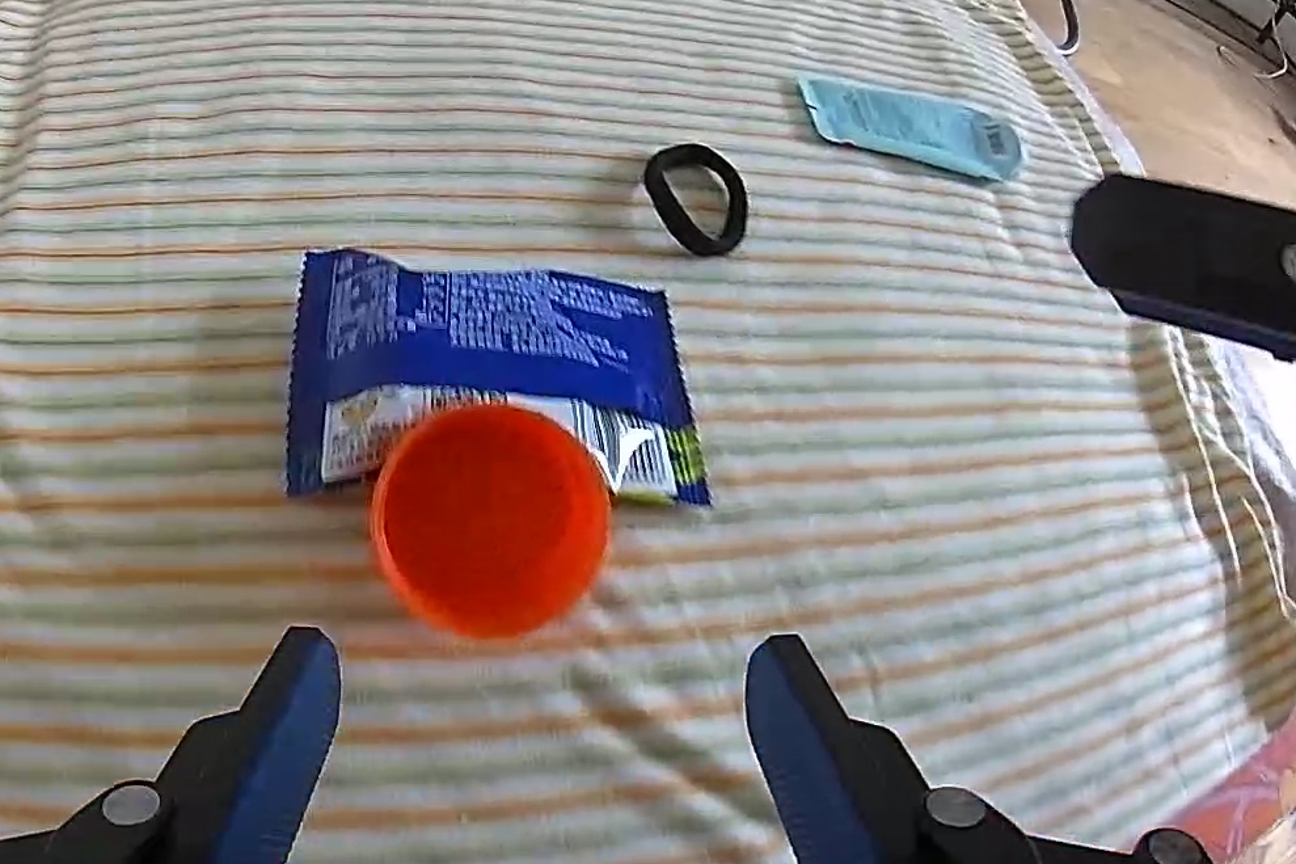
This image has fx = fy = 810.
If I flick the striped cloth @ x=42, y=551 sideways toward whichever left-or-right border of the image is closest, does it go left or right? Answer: left
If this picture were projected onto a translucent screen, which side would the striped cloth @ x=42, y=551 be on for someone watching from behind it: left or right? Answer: right
